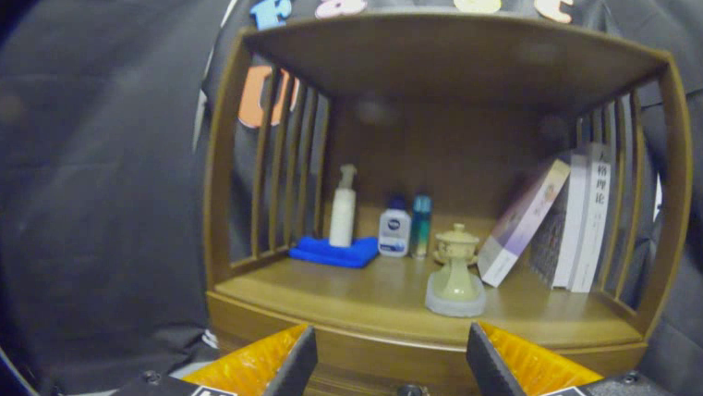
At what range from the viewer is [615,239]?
0.960 ft

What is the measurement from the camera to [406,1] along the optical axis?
0.911 m

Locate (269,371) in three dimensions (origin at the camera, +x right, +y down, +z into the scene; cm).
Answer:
(-3.6, 7.6, 9.5)

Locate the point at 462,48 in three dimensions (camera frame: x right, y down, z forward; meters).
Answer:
(0.131, -0.221, 0.314)

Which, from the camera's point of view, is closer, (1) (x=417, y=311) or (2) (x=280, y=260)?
(1) (x=417, y=311)

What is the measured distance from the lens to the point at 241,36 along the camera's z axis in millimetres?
336

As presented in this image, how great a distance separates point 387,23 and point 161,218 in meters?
1.092

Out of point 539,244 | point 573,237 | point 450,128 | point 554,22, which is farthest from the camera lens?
point 450,128

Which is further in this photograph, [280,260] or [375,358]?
[280,260]

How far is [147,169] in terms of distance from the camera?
925 mm

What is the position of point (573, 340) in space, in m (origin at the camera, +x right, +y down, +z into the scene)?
(0.220, 0.167, 0.205)

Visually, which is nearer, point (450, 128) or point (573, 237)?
point (573, 237)

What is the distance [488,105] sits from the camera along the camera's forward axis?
534 mm

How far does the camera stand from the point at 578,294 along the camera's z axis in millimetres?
324

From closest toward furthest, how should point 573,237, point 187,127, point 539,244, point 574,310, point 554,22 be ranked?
point 554,22 < point 574,310 < point 573,237 < point 539,244 < point 187,127

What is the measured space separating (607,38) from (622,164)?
0.216 metres

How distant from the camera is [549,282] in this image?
0.379 meters

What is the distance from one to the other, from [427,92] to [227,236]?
442 millimetres

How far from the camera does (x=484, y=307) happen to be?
0.314 meters

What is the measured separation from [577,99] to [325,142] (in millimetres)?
508

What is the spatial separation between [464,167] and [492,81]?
0.213m

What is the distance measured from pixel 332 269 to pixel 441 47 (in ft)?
1.327

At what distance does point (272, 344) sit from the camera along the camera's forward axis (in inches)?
4.66
